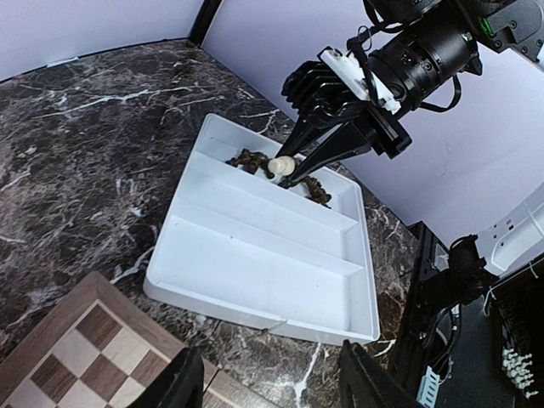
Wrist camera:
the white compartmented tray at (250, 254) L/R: Left.
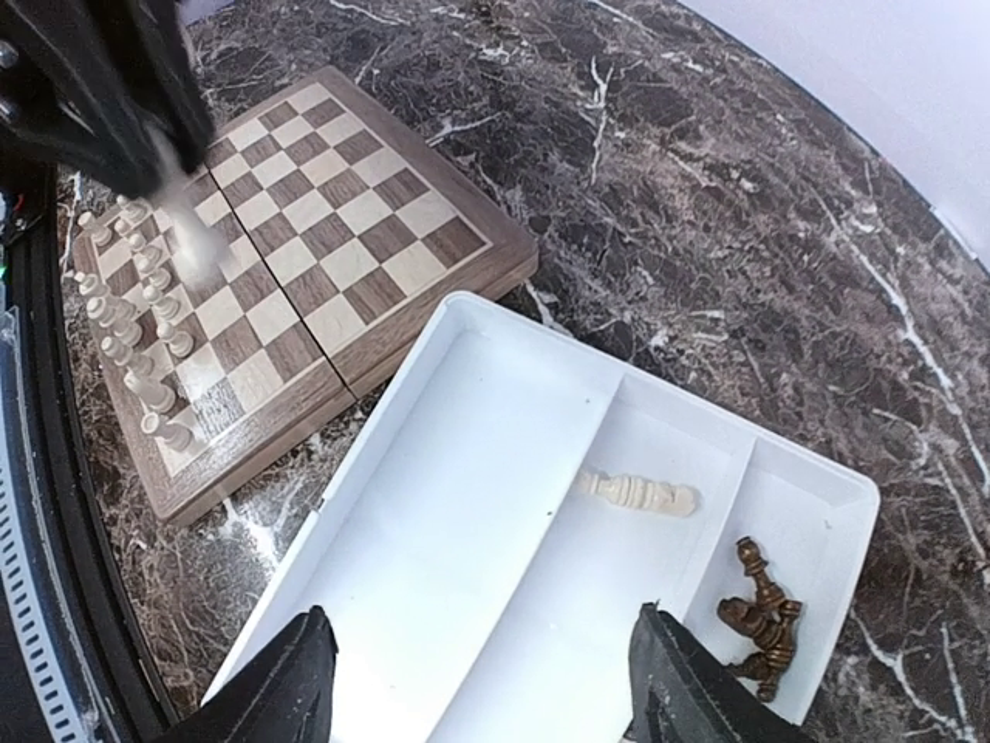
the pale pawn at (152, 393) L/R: Left.
